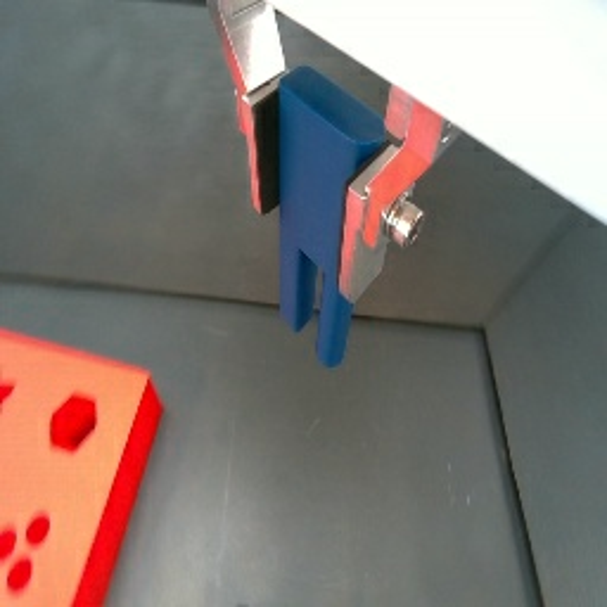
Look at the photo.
**Given the spot at (544, 380) and the spot at (138, 314), return the one closer to the camera.**
The spot at (544, 380) and the spot at (138, 314) differ in depth, and the closer of them is the spot at (544, 380).

**I want to know how far the spot at (58, 131) is from the camera.**
Relative to the camera, the spot at (58, 131) sits at a depth of 35.5 cm.

**Of the spot at (162, 525) and the spot at (167, 299), which one is farther from the camera?**
Checking the spot at (167, 299) against the spot at (162, 525), the farther from the camera turns out to be the spot at (167, 299).

